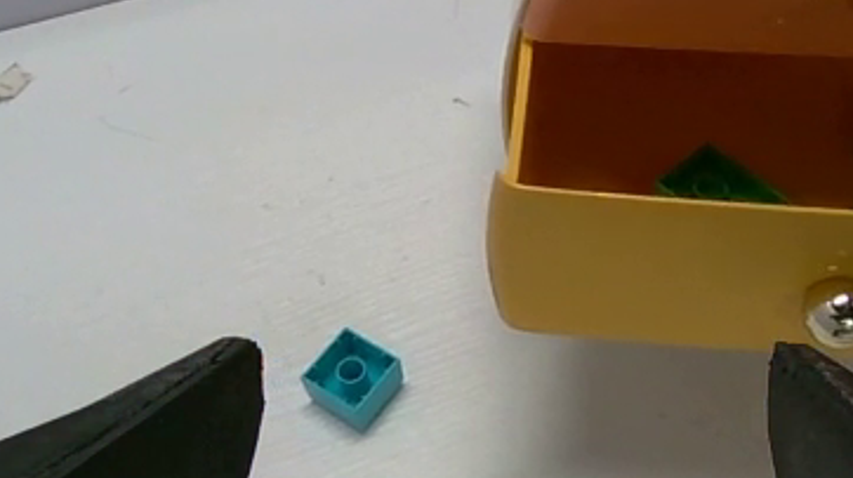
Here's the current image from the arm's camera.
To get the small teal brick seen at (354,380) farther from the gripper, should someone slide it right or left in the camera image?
left
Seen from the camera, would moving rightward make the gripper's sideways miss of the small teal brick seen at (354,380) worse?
yes
